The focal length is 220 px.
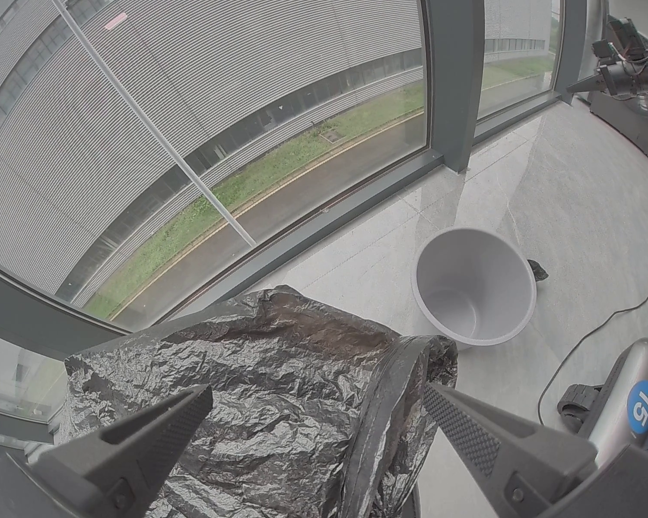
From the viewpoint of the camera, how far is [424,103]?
670 millimetres

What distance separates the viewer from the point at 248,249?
29.22 inches

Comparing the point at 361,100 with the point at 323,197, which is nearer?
the point at 361,100

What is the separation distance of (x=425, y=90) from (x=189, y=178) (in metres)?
0.785

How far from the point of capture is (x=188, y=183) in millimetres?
491

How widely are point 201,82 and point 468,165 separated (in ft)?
3.053

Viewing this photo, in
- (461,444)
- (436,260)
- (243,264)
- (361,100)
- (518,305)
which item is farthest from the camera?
(243,264)

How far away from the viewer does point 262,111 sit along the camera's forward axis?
1.543 feet

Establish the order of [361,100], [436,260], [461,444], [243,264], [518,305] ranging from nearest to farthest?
[461,444] → [518,305] → [436,260] → [361,100] → [243,264]

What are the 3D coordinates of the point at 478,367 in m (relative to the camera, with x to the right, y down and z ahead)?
(0.386, 0.263, 0.452)

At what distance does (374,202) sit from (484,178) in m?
0.450

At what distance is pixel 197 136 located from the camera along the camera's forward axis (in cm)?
43.0

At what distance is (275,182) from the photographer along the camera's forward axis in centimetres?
62.6

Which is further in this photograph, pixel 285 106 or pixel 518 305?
pixel 285 106

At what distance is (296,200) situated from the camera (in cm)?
71.0

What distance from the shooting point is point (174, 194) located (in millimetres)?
487

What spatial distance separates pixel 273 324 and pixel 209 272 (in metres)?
0.691

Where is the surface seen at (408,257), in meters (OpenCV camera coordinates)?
(0.256, -0.006, 0.655)

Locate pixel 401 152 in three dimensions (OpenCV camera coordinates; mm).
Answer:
(296, -406, 790)

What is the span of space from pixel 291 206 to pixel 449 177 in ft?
1.973

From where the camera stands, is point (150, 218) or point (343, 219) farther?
point (343, 219)

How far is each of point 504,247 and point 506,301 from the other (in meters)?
0.110

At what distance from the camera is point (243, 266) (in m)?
0.739
